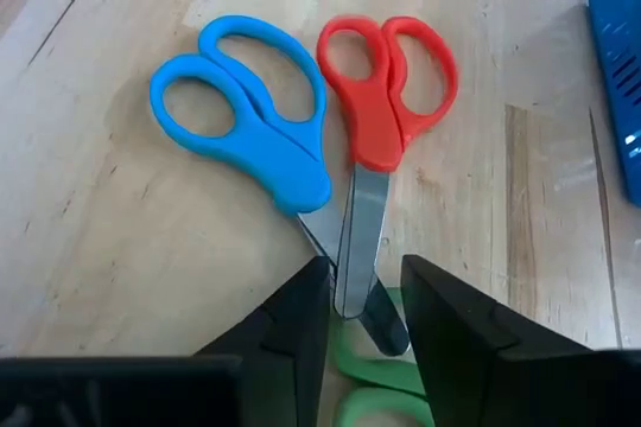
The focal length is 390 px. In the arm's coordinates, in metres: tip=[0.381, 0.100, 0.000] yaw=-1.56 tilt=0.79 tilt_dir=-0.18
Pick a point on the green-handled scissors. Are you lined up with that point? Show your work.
Green-handled scissors: at (374, 380)
Going straight down, the gripper lands at: (372, 281)
Error right in the picture ~ 0.002 m
Error up in the picture ~ -0.026 m
Picture right, in the arm's axes = (cos(yaw), sin(yaw)) = (cos(-1.56), sin(-1.56)) = (0.011, -1.000)
Picture up, in the arm's axes = (-sin(yaw), cos(yaw)) = (1.000, 0.011)
Move = error right * picture right + error up * picture up = 0.002 * (0.011, -1.000) + (-0.026) * (1.000, 0.011) = (-0.026, -0.002) m
Goal = tip + move = (0.381, 0.100) + (-0.026, -0.002) = (0.355, 0.098) m
Length of the move = sqrt((-0.026)**2 + (-0.002)**2) = 0.026 m
Lined up (within 0.02 m)? 0.026 >= 0.02, so no
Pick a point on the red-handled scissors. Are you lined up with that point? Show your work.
Red-handled scissors: at (382, 96)
Going straight down, the gripper lands at: (372, 281)
Error right in the picture ~ 0.006 m
Error up in the picture ~ 0.066 m
Picture right, in the arm's axes = (cos(yaw), sin(yaw)) = (cos(-1.56), sin(-1.56)) = (0.011, -1.000)
Picture up, in the arm's axes = (-sin(yaw), cos(yaw)) = (1.000, 0.011)
Move = error right * picture right + error up * picture up = 0.006 * (0.011, -1.000) + 0.066 * (1.000, 0.011) = (0.066, -0.005) m
Goal = tip + move = (0.381, 0.100) + (0.066, -0.005) = (0.447, 0.095) m
Length of the move = sqrt(0.066**2 + (-0.005)**2) = 0.066 m
Lined up (within 0.02 m)? 0.066 >= 0.02, so no
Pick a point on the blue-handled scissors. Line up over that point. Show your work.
Blue-handled scissors: at (251, 125)
Going straight down, the gripper lands at: (372, 281)
Error right in the picture ~ -0.039 m
Error up in the picture ~ 0.046 m
Picture right, in the arm's axes = (cos(yaw), sin(yaw)) = (cos(-1.56), sin(-1.56)) = (0.011, -1.000)
Picture up, in the arm's axes = (-sin(yaw), cos(yaw)) = (1.000, 0.011)
Move = error right * picture right + error up * picture up = -0.039 * (0.011, -1.000) + 0.046 * (1.000, 0.011) = (0.046, 0.040) m
Goal = tip + move = (0.381, 0.100) + (0.046, 0.040) = (0.427, 0.140) m
Length of the move = sqrt(0.046**2 + 0.040**2) = 0.061 m
Lined up before the move (within 0.02 m)? 0.061 >= 0.02, so no
